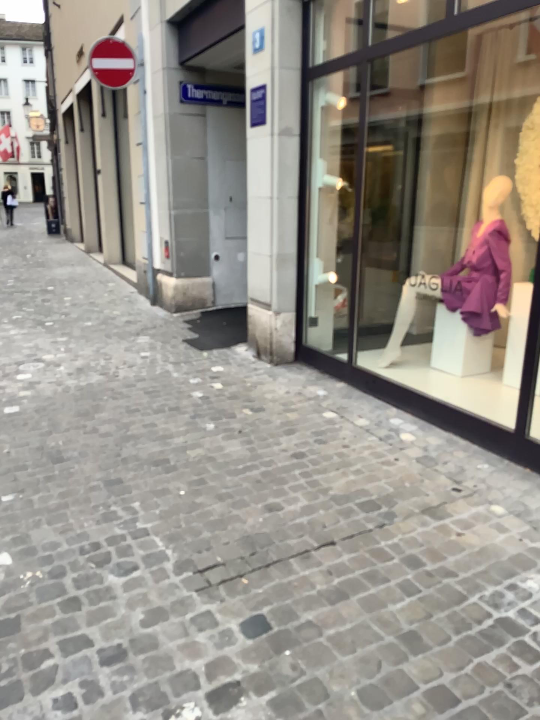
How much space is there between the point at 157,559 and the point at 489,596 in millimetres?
1224

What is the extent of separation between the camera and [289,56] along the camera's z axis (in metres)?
4.31

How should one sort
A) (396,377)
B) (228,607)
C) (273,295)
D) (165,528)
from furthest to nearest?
(273,295) → (396,377) → (165,528) → (228,607)

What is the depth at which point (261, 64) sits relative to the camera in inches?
171

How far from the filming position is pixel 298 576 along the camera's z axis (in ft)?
7.16

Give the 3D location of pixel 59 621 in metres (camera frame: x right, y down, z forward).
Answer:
(-0.70, 0.90, 1.98)

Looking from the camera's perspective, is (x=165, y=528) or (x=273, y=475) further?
(x=273, y=475)

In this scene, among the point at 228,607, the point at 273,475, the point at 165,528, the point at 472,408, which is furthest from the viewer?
the point at 472,408

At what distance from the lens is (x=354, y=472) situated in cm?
298

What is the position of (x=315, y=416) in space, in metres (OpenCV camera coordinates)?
(0.29, 0.40, 3.72)

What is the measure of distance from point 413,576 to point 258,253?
3.05m

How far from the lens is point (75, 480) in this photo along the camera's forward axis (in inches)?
116

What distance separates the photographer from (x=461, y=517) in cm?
254

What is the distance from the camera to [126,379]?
448 centimetres

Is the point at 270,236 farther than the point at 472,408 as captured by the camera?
Yes

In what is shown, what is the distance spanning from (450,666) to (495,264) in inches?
119

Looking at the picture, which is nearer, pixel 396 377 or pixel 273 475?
pixel 273 475

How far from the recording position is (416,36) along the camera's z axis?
3.39 m

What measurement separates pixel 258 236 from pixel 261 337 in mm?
816

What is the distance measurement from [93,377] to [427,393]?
249cm

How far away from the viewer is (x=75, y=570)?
2.24 metres

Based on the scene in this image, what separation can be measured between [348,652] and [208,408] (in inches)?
88.6

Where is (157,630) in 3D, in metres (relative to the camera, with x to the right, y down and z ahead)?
(-0.36, 0.91, 1.93)
